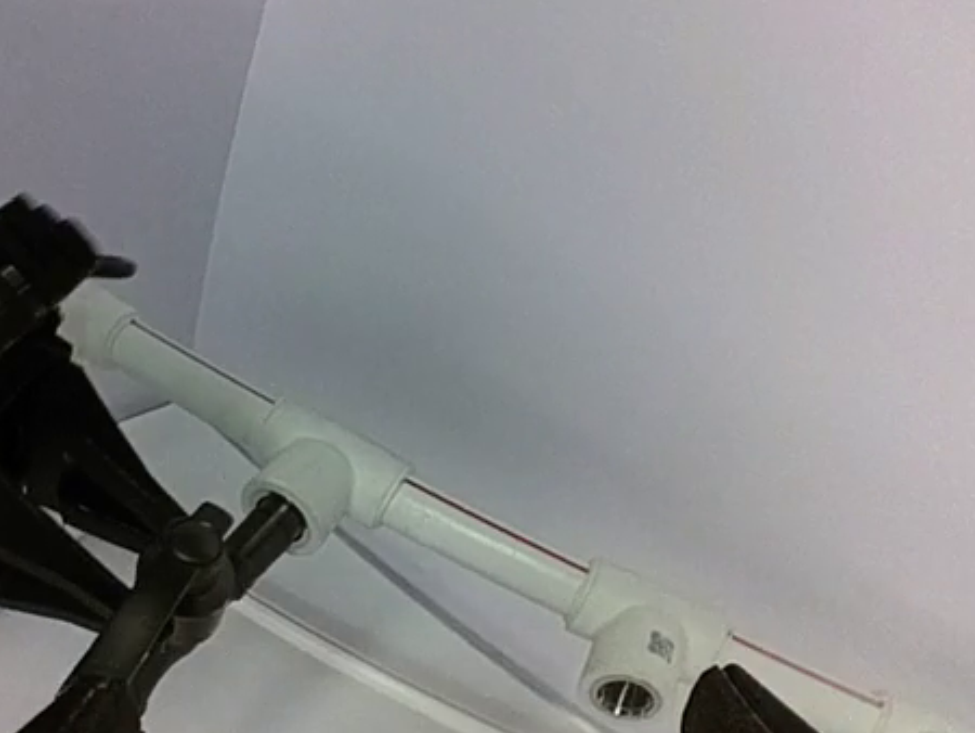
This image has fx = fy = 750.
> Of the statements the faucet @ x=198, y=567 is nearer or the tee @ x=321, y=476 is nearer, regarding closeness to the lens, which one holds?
the faucet is nearer
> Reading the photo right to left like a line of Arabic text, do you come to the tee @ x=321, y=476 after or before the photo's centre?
after
